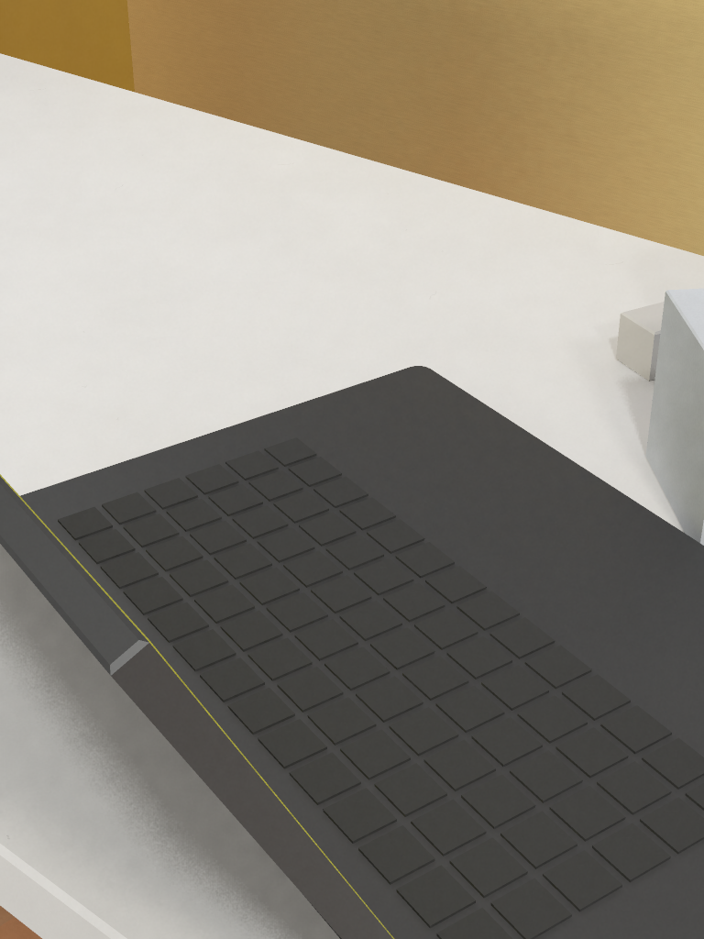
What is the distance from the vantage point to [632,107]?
120.2 cm

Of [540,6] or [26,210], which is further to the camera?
[540,6]

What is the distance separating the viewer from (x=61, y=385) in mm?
697

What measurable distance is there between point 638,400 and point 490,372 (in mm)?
72

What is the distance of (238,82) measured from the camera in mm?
1482

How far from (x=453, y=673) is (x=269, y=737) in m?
0.068

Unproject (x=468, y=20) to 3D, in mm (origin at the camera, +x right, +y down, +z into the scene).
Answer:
(101, -388, 1271)

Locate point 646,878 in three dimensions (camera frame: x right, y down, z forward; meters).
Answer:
(0.084, 0.117, 0.421)

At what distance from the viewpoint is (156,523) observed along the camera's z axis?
57.5 centimetres

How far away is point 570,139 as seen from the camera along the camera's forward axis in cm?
125.4

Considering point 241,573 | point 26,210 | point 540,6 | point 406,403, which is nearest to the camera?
point 241,573

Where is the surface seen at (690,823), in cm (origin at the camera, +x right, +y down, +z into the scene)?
(10.1, 10.6, 43.8)

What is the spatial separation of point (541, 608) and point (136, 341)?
0.294m

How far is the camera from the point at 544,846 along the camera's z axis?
430 mm

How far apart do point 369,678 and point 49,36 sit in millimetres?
2285

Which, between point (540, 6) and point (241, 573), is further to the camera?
point (540, 6)

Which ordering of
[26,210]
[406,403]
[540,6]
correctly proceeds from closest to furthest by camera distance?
[406,403]
[26,210]
[540,6]

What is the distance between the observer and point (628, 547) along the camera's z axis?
0.561 meters

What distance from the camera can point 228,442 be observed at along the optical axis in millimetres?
629

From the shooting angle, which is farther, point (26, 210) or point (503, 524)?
point (26, 210)

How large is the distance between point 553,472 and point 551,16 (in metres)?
0.720

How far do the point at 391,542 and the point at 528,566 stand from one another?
53mm

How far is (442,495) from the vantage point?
23.34 inches
